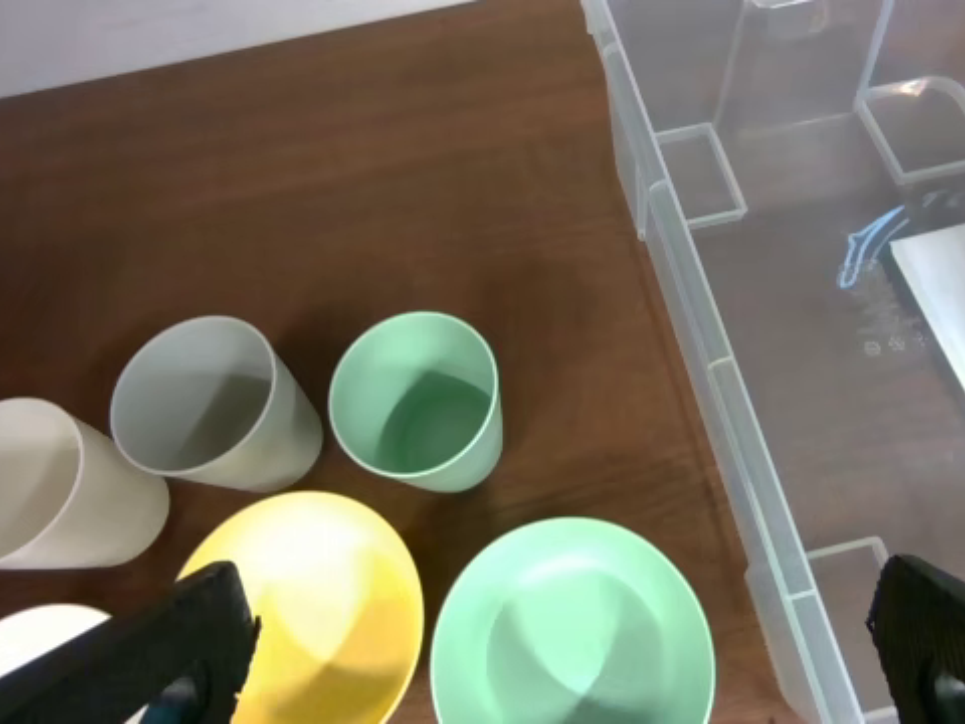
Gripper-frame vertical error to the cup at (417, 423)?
4.7 inches down.

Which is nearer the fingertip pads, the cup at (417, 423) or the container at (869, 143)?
The cup.

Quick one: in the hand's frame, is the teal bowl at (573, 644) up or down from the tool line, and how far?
7.6 inches down.

